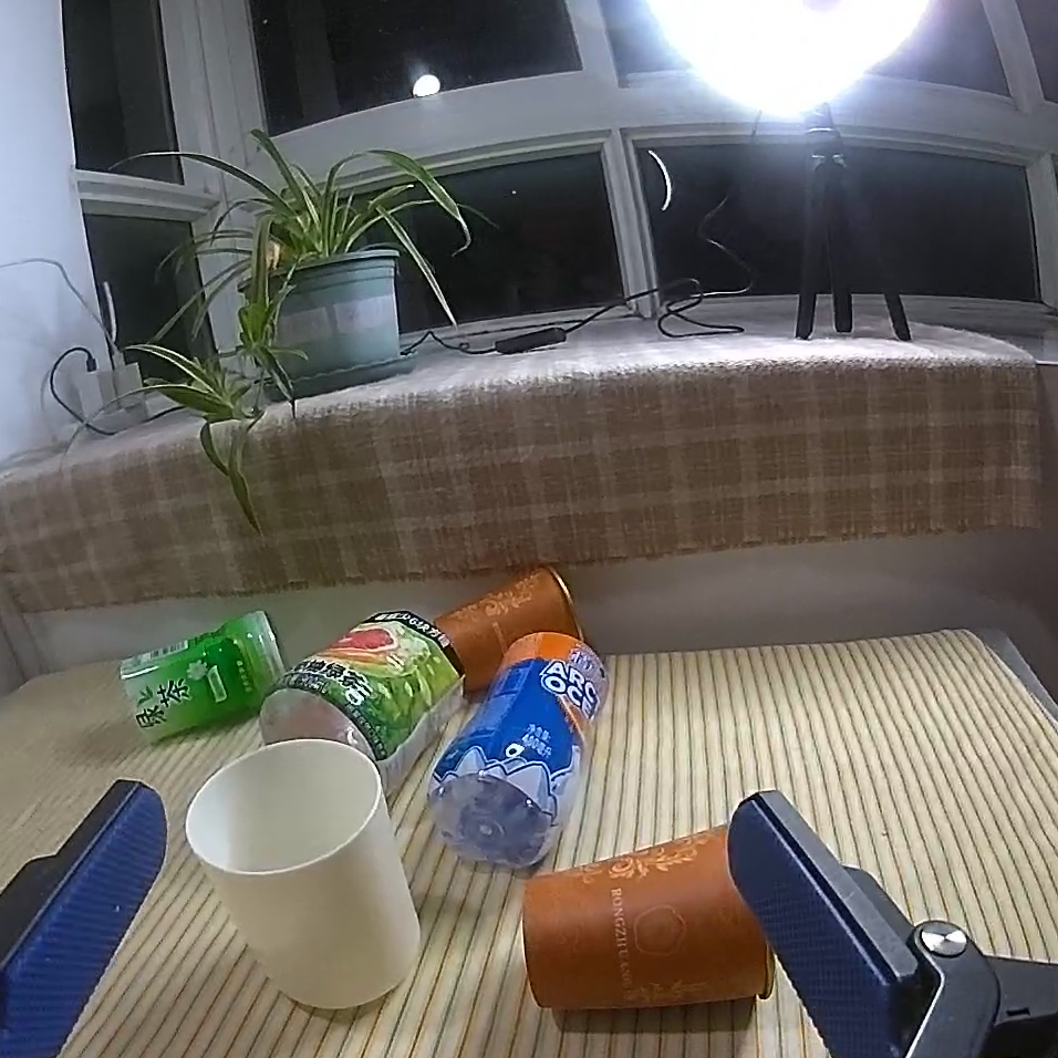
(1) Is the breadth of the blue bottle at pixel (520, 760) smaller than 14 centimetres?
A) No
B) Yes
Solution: B
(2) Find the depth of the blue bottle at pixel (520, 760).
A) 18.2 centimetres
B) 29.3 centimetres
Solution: B
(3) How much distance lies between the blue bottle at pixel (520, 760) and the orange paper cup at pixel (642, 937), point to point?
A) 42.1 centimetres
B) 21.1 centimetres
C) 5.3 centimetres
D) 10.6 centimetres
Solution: D
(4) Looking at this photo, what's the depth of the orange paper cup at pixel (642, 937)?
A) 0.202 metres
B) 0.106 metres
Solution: A
